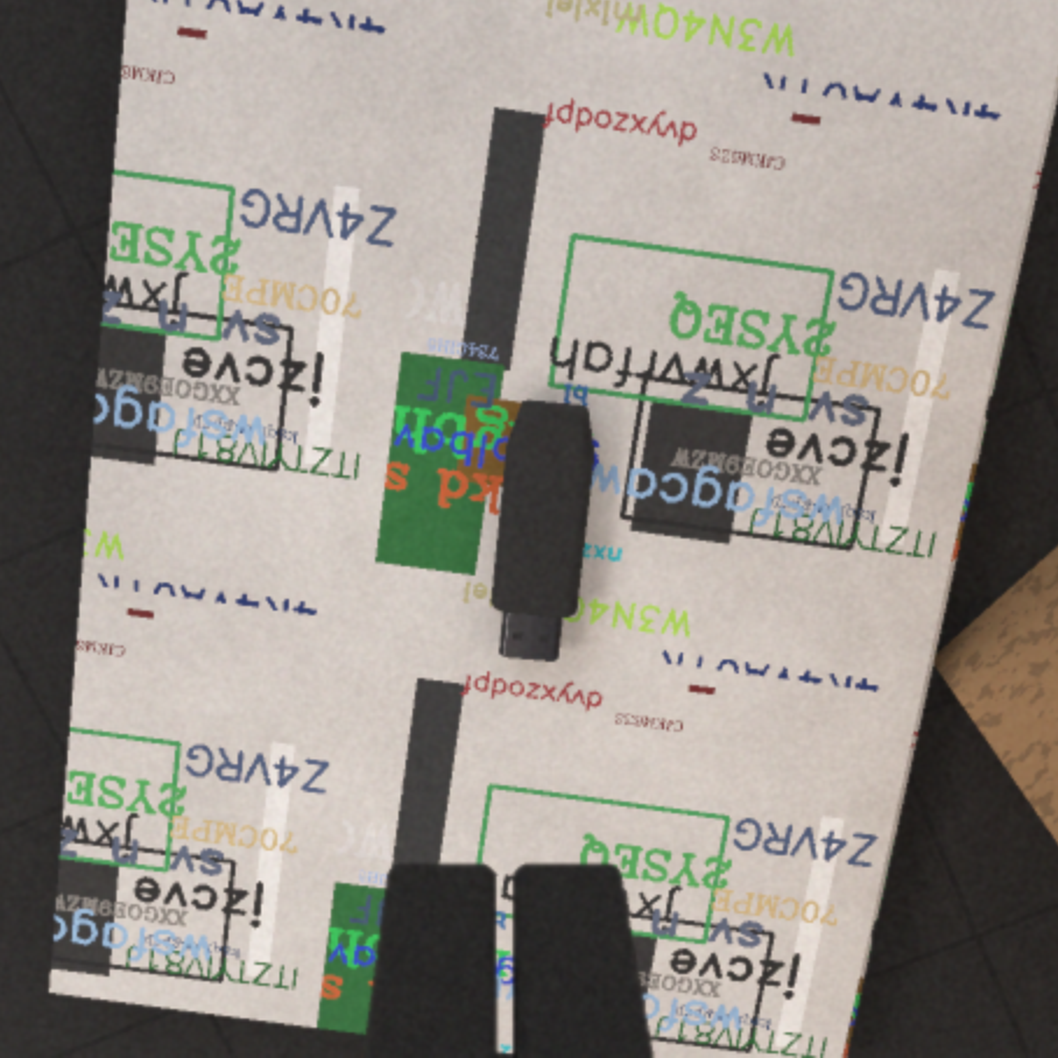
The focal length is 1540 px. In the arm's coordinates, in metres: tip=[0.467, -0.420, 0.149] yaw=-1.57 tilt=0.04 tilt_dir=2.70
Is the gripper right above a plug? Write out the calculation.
Plug: at (541, 527)
Where the gripper would land: (510, 519)
Error right in the picture ≈ 0.004 m
Error up in the picture ≈ -0.001 m
Picture right, in the arm's axes = (cos(yaw), sin(yaw)) = (cos(-1.57), sin(-1.57)) = (0.001, -1.000)
Picture up, in the arm's axes = (-sin(yaw), cos(yaw)) = (1.000, 0.001)
Move = error right · picture right + error up · picture up = 0.004 · (0.001, -1.000) + (-0.001) · (1.000, 0.001) = (-0.001, -0.004) m
Goal = tip + move = (0.467, -0.420) + (-0.001, -0.004) = (0.466, -0.424) m
Length of the move = √((-0.001)² + (-0.004)²) = 0.004 m
Lined up (within 0.02 m)? 0.004 < 0.02, so yes
